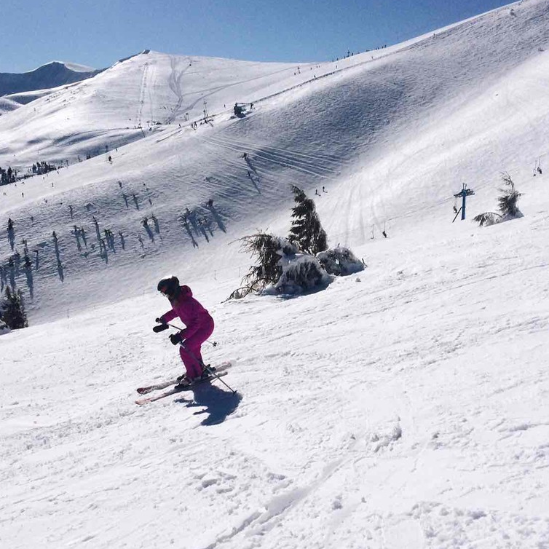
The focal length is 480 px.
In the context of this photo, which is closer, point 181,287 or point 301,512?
point 301,512

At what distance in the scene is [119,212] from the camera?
5022 cm

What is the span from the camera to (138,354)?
827 centimetres

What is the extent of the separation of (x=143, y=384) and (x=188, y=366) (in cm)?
85

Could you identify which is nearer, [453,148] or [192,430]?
[192,430]

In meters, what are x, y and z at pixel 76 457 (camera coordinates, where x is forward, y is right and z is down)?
(4.61, -1.90, 1.75)

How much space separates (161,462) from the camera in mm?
4190

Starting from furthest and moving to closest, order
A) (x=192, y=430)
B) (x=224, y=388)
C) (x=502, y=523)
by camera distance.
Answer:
(x=224, y=388)
(x=192, y=430)
(x=502, y=523)

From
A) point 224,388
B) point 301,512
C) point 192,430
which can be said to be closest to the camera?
point 301,512

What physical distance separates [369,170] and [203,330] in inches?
1829

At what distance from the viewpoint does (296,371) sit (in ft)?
19.5

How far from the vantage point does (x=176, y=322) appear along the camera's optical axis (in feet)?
38.4

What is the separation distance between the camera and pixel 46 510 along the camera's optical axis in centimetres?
378

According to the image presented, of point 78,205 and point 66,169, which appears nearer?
point 78,205

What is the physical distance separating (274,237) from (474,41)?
271 feet

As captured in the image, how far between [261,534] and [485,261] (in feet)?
23.3

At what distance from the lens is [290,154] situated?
5913 centimetres

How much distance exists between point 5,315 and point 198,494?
1281 inches

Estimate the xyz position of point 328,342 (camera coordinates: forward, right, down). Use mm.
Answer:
(6822, 760, 965)

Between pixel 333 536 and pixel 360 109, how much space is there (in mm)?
68968

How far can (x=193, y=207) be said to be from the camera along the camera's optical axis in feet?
161

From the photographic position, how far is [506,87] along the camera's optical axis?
2291 inches

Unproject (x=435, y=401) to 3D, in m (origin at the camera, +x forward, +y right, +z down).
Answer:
(4.34, 1.44, 1.14)
